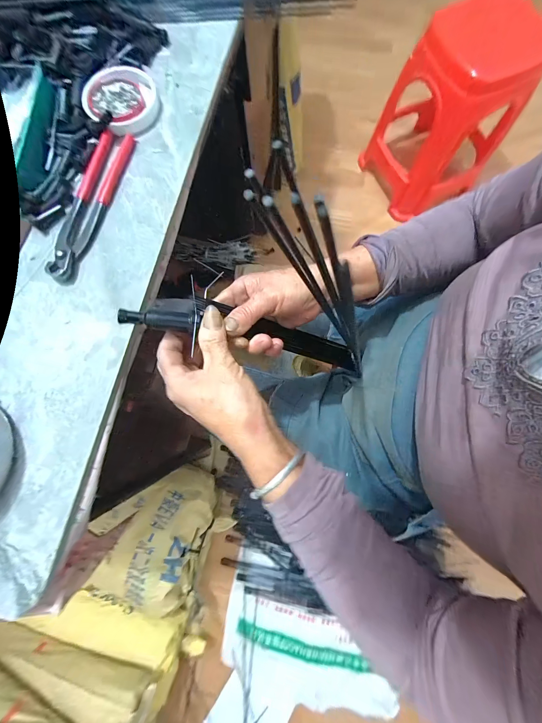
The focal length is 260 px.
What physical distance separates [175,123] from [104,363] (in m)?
0.321

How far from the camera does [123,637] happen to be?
0.849 metres

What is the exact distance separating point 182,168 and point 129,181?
67 millimetres

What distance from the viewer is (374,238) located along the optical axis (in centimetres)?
27.4

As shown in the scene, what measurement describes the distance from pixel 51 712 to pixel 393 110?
2.202m

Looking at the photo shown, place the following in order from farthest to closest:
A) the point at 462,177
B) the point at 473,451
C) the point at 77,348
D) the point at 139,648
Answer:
the point at 462,177 → the point at 139,648 → the point at 77,348 → the point at 473,451

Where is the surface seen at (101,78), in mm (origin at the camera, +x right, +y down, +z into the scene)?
(-218, -367, 334)

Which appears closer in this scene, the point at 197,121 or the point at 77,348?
the point at 77,348

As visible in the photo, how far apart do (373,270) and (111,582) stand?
1053 millimetres

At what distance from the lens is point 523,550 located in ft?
0.470

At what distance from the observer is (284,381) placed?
17.30 inches

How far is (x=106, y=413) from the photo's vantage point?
28.8 cm

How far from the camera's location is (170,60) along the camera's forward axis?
355 mm

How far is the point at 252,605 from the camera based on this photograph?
0.954m

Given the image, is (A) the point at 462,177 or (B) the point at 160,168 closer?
(B) the point at 160,168

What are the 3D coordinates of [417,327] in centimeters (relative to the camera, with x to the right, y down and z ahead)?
(17.6, -4.2, 30.7)

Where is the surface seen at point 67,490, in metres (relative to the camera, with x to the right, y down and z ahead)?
(-0.202, 0.127, 0.273)

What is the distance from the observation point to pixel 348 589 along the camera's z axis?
0.201m

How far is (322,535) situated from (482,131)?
155.0 cm

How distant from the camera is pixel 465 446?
7.58 inches

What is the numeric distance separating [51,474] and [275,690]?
1.220 m

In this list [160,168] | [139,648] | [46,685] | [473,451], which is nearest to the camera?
[473,451]
